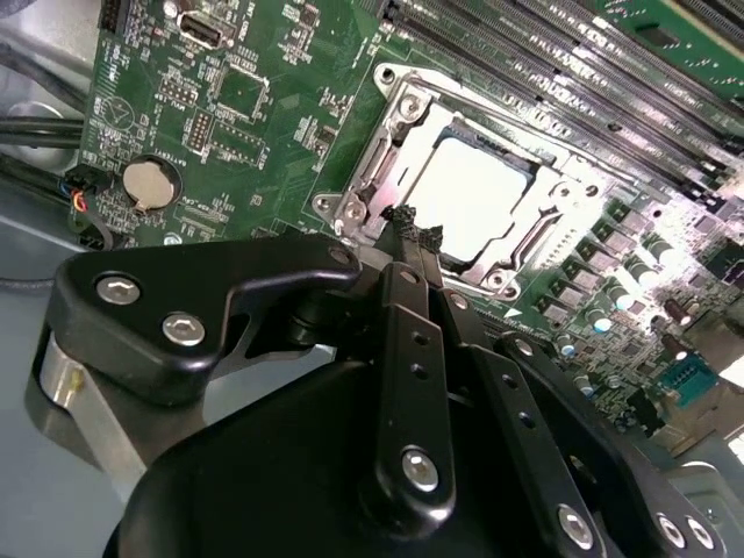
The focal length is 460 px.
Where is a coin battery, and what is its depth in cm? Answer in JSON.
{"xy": [147, 179], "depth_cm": 18.1}
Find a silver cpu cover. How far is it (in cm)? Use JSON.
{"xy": [380, 149], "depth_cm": 17.3}
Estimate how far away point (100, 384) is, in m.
0.07
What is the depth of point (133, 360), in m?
0.07
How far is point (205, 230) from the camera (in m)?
0.20
